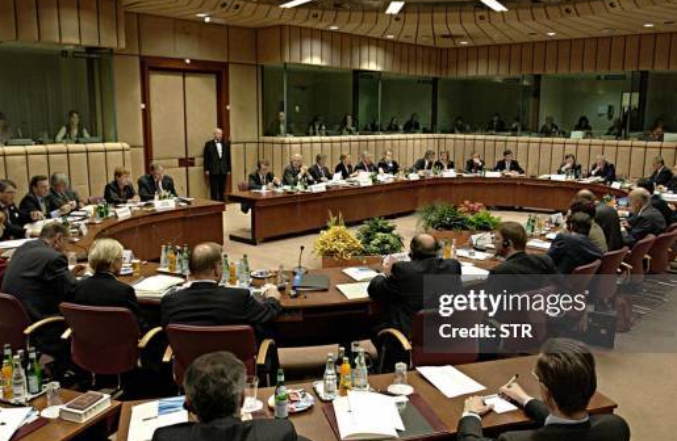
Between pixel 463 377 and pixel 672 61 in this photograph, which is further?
pixel 672 61

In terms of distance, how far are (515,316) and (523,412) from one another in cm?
195

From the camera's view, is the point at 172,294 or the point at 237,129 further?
the point at 237,129

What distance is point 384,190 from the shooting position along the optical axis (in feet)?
35.7

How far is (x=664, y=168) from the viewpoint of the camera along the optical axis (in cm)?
1007

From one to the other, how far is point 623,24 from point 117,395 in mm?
10799

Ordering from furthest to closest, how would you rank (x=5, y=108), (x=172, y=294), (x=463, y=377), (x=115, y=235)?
(x=5, y=108)
(x=115, y=235)
(x=172, y=294)
(x=463, y=377)

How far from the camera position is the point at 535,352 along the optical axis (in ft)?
15.4

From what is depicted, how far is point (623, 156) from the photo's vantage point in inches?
501

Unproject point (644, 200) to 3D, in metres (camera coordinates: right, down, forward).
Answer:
(3.38, -0.22, 6.51)

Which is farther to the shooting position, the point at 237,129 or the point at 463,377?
the point at 237,129

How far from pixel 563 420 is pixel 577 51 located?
512 inches

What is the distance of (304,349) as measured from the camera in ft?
17.1

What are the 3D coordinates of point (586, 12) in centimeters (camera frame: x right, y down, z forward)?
(408, -342, 974)

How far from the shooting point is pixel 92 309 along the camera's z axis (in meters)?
3.56

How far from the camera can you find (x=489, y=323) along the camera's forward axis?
4.31 metres

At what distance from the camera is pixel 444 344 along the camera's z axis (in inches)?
142

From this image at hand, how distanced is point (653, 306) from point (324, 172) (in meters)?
5.96

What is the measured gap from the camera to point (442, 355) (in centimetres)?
361

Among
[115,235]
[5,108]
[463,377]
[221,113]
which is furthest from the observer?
[221,113]

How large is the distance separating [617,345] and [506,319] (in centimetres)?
148

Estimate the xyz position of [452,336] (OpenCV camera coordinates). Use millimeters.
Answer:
(699, 711, 3622)

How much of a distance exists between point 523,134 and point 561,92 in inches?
55.8
